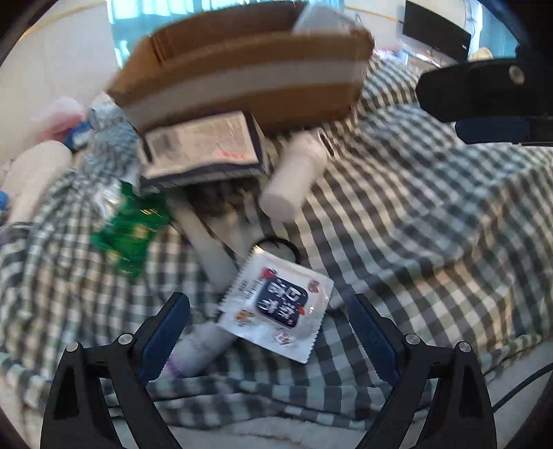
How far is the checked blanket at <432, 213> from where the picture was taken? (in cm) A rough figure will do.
~14 centimeters.

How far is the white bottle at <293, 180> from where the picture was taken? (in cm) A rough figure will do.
~17 centimeters.

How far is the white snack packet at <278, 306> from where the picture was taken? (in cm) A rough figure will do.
~13 centimeters.

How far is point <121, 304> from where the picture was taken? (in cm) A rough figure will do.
~15 centimeters.

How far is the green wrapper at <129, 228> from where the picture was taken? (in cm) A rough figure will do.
~17 centimeters.

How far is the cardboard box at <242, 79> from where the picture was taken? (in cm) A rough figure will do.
~16 centimeters.

